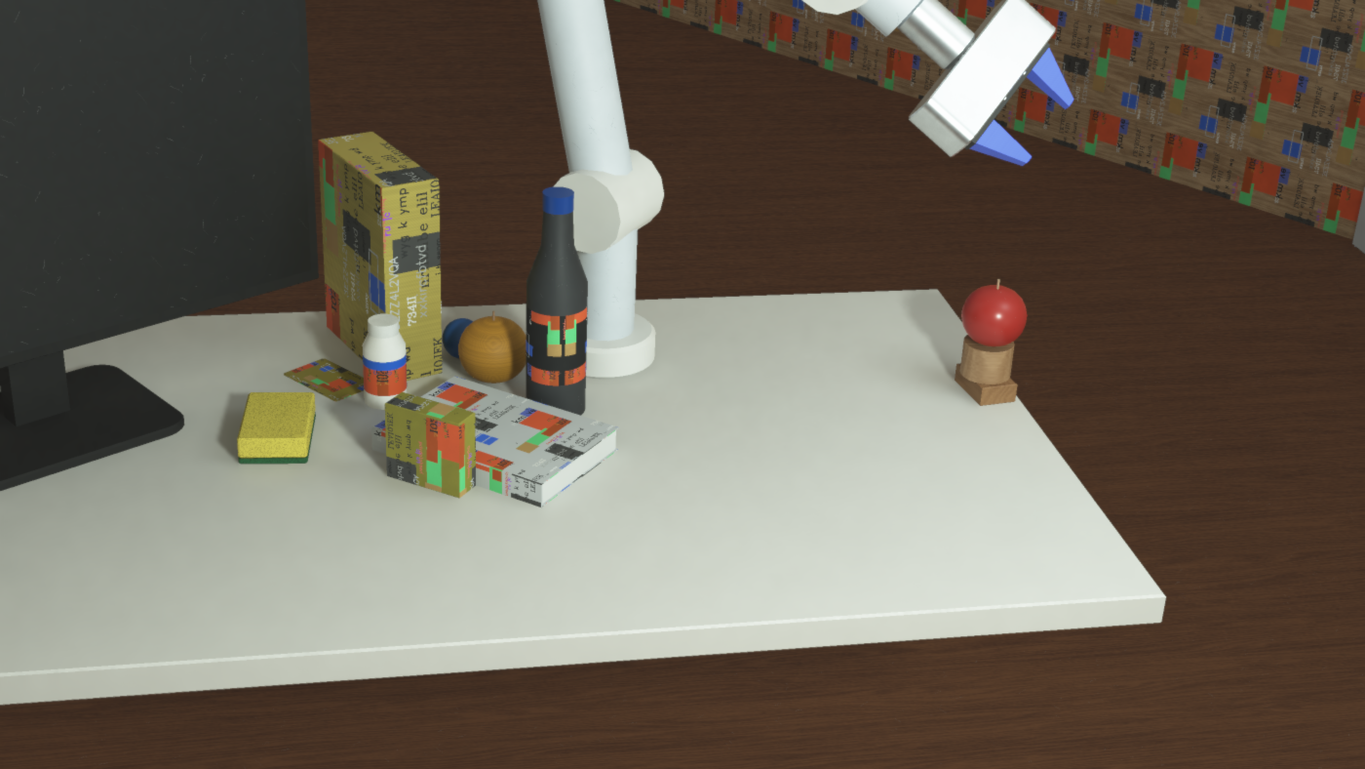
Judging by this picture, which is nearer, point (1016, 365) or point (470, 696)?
point (470, 696)

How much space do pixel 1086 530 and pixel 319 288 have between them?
2.42 m

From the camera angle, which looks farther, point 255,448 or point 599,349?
point 599,349

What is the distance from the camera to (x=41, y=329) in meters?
1.76

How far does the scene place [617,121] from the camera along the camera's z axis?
6.138 feet

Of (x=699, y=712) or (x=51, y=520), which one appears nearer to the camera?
(x=51, y=520)

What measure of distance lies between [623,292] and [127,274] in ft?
1.61

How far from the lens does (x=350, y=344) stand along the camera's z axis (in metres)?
1.99

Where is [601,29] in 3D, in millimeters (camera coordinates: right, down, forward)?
(-80, -347, 1839)

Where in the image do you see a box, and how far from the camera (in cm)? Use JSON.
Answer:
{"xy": [430, 444], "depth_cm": 171.1}

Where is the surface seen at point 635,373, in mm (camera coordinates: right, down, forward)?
(-49, -12, 1961)

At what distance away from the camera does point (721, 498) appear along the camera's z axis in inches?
68.58

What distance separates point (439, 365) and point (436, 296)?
0.258 ft

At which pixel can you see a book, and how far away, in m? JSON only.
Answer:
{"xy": [523, 441], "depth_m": 1.772}

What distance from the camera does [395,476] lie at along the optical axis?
1747 mm

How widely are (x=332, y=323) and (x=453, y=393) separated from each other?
0.23 m

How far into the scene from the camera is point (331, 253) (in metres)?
1.98

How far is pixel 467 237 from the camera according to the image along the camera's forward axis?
412.0cm

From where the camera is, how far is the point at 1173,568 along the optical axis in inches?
118.34
